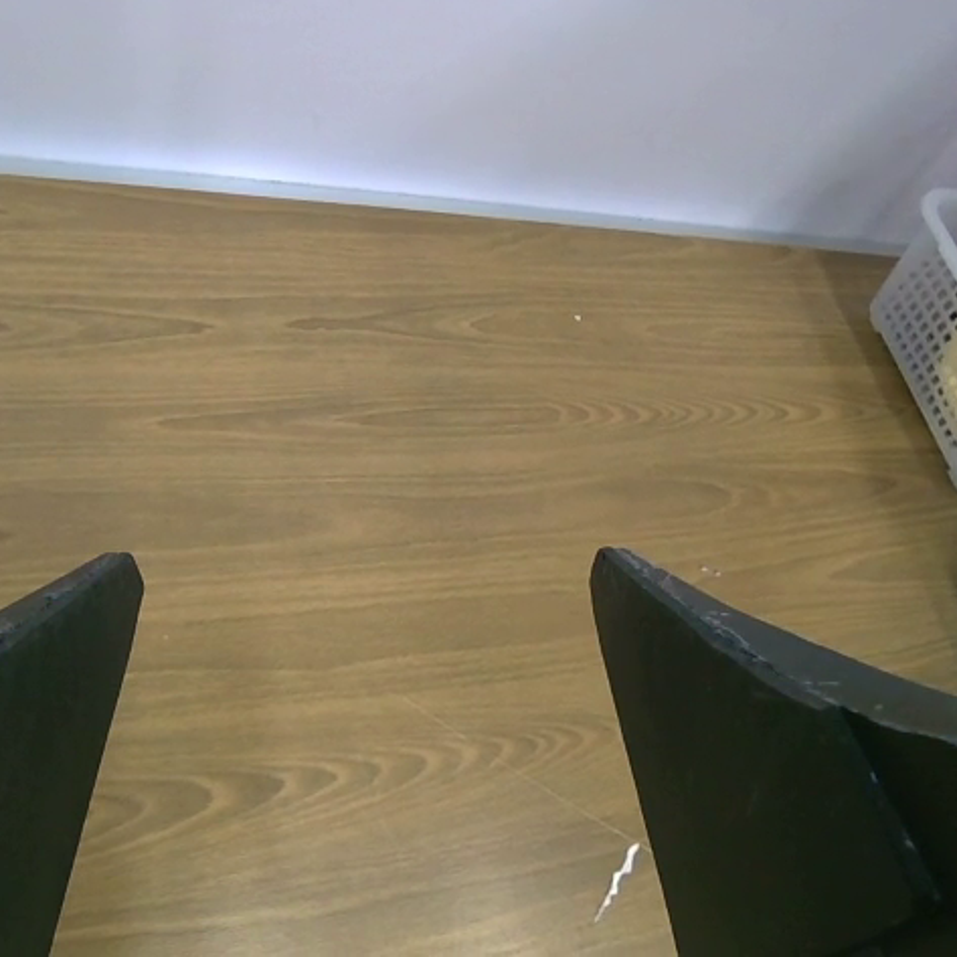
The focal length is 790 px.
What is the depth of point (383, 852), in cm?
39.1
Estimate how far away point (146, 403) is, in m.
0.475
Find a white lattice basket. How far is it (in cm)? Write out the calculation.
Pixel: (937, 320)
Opposite edges: (941, 191), (941, 450)
Span in pixels = 450 - 191 = 259 px
Physical span ~ 20.6 cm
Distance from the camera = focal length * physical span / span in pixels = 790 * 20.6 / 259 = 62.8 cm
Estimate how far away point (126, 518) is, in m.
0.438
